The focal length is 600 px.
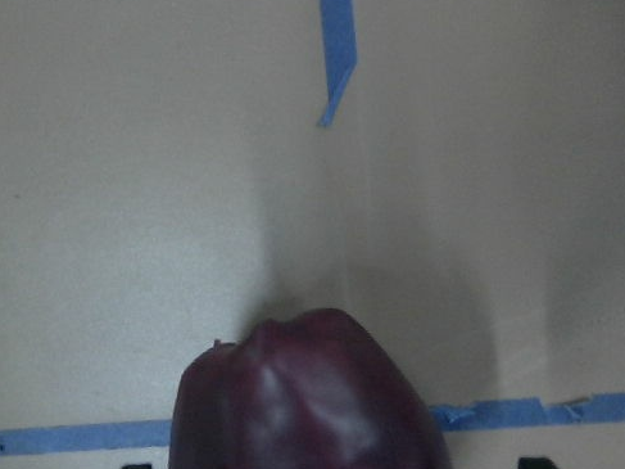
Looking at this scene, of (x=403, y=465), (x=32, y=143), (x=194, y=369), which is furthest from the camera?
(x=32, y=143)

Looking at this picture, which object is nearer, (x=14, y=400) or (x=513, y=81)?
(x=513, y=81)

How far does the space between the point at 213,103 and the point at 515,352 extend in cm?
12.7

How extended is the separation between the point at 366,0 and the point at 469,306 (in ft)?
0.332

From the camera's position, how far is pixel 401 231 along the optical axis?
19.4cm

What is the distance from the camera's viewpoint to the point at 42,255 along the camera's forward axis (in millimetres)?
205

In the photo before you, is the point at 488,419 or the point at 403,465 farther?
the point at 488,419

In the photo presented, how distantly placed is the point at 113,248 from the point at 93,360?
0.041 meters

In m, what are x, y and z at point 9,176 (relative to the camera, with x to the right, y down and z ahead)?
(-0.105, -0.020, 0.203)

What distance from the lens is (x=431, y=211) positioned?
19.2 centimetres

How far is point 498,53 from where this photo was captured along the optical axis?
0.186m

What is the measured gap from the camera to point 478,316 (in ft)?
0.638

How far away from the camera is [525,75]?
18.6 cm

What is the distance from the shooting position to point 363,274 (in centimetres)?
19.6

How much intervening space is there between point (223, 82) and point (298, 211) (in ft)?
0.156

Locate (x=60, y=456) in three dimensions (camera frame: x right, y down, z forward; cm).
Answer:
(-9.3, 8.2, 21.3)

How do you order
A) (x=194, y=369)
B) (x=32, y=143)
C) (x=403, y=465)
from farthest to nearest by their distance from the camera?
(x=32, y=143)
(x=194, y=369)
(x=403, y=465)

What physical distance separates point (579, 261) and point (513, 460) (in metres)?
0.069

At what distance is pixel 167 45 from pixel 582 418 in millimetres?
180

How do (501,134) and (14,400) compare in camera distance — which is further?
(14,400)

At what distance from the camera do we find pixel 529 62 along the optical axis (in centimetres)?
18.5

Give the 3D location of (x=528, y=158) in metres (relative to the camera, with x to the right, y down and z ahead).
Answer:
(0.066, -0.023, 0.188)

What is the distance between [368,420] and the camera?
0.488ft
